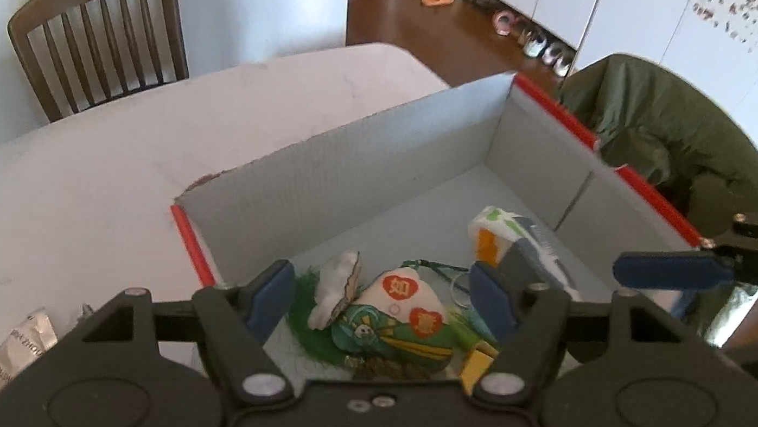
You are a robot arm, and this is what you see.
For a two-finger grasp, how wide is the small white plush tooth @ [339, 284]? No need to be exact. About 1 inch
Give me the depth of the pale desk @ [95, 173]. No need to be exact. About 13 inches
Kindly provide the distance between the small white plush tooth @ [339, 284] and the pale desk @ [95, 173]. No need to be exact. About 11 inches
